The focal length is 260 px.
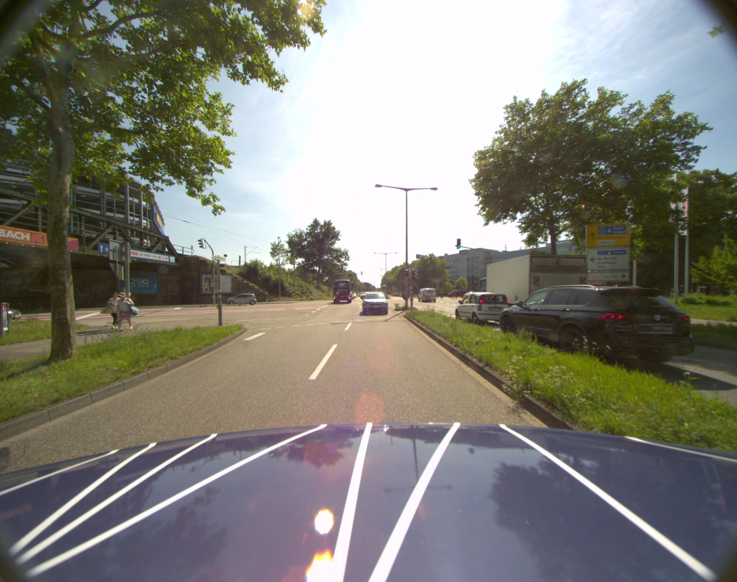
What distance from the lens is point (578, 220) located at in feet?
51.5

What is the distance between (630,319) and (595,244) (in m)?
11.1

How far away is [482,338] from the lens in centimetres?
747

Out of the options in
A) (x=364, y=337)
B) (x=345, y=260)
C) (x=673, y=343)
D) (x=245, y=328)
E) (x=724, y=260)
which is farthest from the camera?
(x=345, y=260)

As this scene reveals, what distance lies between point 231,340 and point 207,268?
106 feet

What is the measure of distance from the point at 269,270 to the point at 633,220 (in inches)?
1804

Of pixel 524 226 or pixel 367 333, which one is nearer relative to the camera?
pixel 367 333

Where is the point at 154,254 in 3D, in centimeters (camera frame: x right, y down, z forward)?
(-2449, -449, 2942)

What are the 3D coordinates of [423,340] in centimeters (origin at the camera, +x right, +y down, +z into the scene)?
(184, 159, 893)

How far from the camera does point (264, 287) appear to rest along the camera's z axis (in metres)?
42.3

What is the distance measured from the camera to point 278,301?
4062 centimetres

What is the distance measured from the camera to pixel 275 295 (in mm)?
42939

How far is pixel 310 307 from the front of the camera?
87.9 ft

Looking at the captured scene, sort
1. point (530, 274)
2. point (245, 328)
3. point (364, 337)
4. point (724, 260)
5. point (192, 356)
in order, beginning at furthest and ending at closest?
point (724, 260), point (245, 328), point (530, 274), point (364, 337), point (192, 356)

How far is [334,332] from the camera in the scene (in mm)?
10883

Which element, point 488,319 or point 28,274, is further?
point 28,274

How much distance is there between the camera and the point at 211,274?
35364mm

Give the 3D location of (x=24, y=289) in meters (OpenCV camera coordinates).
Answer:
(-35.14, -0.46, 26.32)

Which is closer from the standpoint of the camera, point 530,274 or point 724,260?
point 530,274

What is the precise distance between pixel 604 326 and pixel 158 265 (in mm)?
42752

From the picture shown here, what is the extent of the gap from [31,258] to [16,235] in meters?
12.1

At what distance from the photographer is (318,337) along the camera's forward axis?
31.8 feet

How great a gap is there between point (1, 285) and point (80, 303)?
563cm
